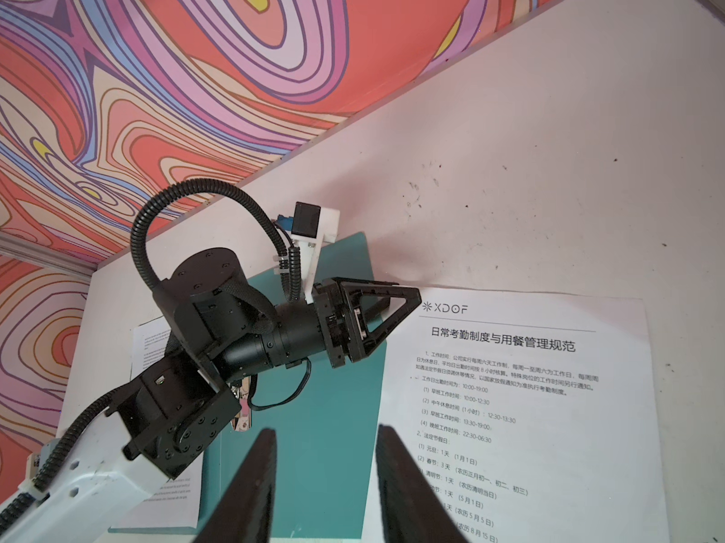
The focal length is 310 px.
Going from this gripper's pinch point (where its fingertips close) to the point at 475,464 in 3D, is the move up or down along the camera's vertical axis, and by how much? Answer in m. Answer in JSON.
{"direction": "down", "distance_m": 0.110}

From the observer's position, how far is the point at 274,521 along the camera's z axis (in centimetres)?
33.4

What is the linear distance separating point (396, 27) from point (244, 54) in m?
0.21

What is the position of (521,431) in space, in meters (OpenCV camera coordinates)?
(0.134, 0.129, 0.284)

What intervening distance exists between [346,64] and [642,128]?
1.151 ft

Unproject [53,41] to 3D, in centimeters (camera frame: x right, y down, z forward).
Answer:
(-40.3, -28.3, 34.8)

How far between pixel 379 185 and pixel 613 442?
0.33 meters

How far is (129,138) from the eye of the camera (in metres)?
0.47

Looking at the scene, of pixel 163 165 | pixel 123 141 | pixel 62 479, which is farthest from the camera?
pixel 163 165

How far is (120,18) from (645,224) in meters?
0.61

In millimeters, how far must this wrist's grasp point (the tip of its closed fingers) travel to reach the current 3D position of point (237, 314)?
175

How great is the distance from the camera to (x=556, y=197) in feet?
1.11

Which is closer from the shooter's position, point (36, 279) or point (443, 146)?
point (443, 146)

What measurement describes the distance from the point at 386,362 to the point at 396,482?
11.00 inches

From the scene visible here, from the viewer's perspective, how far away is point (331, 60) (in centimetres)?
44.5

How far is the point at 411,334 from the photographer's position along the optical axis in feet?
1.14

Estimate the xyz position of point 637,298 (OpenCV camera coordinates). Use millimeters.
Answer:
(224, 21, 288)

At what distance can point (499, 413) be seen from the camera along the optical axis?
0.967 feet

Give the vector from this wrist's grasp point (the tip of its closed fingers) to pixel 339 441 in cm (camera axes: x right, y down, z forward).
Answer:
(-1.3, 12.5, 24.3)

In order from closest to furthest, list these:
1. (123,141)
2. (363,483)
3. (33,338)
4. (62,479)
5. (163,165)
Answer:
(62,479)
(363,483)
(123,141)
(163,165)
(33,338)

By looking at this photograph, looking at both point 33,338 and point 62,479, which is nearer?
point 62,479

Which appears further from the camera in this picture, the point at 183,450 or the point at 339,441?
the point at 339,441

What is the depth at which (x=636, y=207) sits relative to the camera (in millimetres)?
310

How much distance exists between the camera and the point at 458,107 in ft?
1.38

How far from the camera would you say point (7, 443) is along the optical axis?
52.2 centimetres

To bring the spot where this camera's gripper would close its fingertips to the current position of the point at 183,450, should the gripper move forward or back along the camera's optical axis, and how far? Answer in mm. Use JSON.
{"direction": "forward", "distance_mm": 136}

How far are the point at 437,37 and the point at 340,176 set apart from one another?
0.730 feet
